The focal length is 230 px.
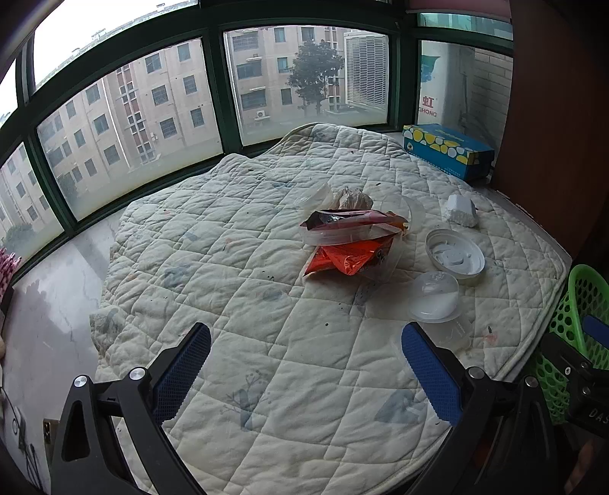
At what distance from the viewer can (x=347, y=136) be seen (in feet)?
1.943

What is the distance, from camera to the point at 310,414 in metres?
0.177

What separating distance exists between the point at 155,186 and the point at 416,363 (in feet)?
2.335

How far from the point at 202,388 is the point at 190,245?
0.768 feet

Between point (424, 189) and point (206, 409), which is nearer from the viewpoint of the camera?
point (206, 409)

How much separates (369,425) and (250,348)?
142 millimetres

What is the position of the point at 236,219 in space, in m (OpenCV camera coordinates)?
(-0.117, -0.068, 0.392)

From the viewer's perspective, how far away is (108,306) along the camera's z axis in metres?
0.268

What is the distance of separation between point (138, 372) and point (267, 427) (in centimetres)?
15.6

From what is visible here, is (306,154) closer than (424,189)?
No

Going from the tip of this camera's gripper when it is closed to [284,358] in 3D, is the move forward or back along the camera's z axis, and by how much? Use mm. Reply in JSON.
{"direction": "forward", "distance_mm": 89}

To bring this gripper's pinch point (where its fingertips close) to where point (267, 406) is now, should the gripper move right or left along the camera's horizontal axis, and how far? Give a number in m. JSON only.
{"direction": "left", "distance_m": 0.034}

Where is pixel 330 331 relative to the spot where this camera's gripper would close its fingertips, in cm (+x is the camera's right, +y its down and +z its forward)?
(2.8, 4.1, 10.5)

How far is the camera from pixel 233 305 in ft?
0.883

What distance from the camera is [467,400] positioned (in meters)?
0.053

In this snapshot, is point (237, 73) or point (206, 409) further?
point (237, 73)

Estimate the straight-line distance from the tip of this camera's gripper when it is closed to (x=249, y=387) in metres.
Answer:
0.124

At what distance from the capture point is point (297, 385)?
0.198m

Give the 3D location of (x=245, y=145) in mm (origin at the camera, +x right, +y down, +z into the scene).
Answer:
(-175, -341, 628)

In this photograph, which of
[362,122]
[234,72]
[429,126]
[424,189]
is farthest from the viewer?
[362,122]

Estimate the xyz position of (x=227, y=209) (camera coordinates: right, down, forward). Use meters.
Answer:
(-0.143, -0.092, 0.417)

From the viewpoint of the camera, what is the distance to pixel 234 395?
192 mm

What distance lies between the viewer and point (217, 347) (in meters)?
0.230

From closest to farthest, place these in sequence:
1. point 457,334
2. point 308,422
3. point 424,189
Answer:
point 308,422 < point 457,334 < point 424,189

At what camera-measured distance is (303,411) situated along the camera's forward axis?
17.9 centimetres

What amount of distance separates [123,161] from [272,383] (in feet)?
2.301

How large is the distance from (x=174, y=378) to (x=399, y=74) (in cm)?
94.4
